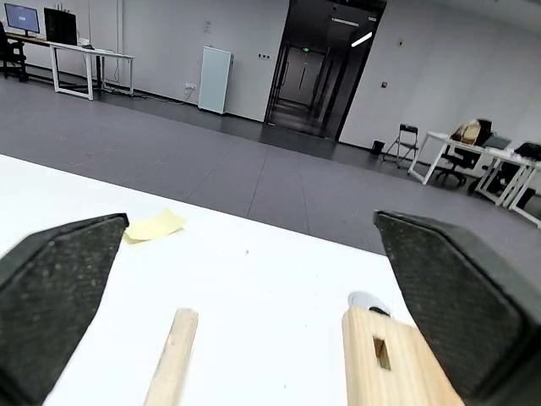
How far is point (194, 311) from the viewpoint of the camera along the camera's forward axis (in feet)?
0.909

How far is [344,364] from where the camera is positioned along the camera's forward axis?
0.867 feet

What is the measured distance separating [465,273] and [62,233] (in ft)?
0.321

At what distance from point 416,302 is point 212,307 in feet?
0.839

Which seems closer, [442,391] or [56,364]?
[56,364]

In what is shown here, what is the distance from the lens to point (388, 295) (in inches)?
15.60

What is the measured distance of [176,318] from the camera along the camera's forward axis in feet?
0.862

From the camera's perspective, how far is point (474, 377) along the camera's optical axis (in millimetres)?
53

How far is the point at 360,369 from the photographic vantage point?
0.238 m

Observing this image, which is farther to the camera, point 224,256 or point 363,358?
point 224,256

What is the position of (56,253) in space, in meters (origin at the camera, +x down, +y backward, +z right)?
(0.011, -0.063, -0.051)

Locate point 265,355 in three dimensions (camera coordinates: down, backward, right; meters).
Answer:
(0.145, -0.256, 0.000)

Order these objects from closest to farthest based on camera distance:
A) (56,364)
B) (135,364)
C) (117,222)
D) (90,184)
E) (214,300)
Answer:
(56,364)
(117,222)
(135,364)
(214,300)
(90,184)

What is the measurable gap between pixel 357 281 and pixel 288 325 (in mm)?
166

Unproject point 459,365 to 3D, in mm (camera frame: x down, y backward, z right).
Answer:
(35, -58, 44)

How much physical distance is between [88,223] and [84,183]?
0.479m

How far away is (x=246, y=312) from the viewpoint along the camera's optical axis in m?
0.298

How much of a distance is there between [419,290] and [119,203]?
466 millimetres

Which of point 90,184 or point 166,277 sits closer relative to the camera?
point 166,277

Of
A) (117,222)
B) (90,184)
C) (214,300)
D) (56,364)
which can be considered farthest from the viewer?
(90,184)

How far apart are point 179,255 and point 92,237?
294 millimetres

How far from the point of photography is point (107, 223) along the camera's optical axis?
0.281ft

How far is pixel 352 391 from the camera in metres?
0.230
